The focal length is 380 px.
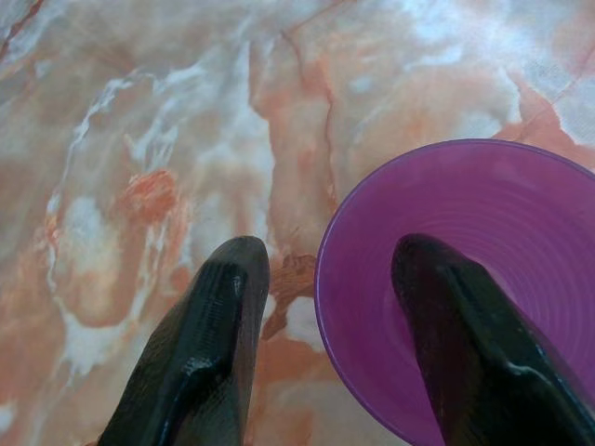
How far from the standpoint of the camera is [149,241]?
22.9 centimetres

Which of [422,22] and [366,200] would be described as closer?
[366,200]

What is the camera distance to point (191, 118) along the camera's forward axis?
255mm

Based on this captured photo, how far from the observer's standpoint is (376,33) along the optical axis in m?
0.230

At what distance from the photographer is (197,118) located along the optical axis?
253mm

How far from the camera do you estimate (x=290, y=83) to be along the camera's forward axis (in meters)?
0.238

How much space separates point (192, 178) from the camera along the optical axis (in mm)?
235

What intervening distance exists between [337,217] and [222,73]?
19.3 centimetres

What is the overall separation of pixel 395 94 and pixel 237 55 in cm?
11.8

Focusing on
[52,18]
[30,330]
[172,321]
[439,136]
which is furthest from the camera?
[52,18]

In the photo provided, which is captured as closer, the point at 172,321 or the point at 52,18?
the point at 172,321

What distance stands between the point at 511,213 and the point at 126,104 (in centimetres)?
26.8

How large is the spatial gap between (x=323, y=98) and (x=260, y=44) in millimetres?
72

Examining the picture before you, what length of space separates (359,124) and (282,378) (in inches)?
5.44

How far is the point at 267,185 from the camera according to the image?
8.49 inches

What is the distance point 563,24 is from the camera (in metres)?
0.193

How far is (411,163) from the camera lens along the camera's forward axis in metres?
0.113

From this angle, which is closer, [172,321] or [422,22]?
[172,321]

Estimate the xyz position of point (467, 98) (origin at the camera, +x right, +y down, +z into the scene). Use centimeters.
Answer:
(8.8, -6.5, 19.6)

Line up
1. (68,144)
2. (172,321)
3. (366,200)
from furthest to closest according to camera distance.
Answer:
(68,144) > (366,200) > (172,321)

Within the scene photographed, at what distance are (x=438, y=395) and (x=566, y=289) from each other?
0.252ft

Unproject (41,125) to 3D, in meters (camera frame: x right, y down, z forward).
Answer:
(-0.211, -0.080, 0.310)

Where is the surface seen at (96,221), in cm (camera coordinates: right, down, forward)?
(-13.3, -0.1, 25.0)
